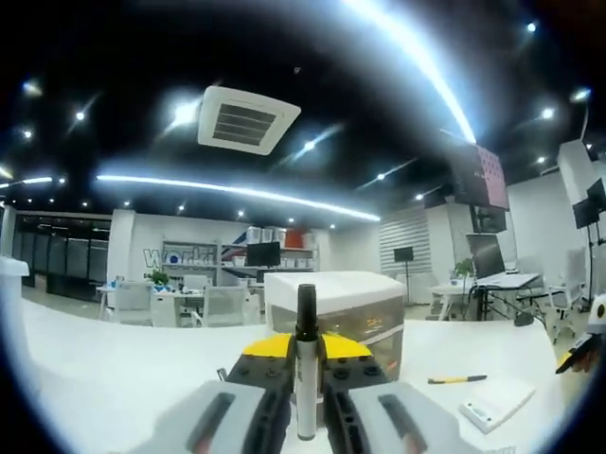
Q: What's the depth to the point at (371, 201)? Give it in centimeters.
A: Roughly 466.5 centimeters
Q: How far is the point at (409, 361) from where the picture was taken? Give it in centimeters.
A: Roughly 41.0 centimeters
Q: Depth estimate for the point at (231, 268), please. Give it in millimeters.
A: Roughly 4709 millimeters
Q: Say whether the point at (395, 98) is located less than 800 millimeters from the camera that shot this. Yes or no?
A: No
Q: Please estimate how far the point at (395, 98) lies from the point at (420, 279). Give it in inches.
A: Roughly 154.5 inches
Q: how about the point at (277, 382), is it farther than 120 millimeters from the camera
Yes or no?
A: No
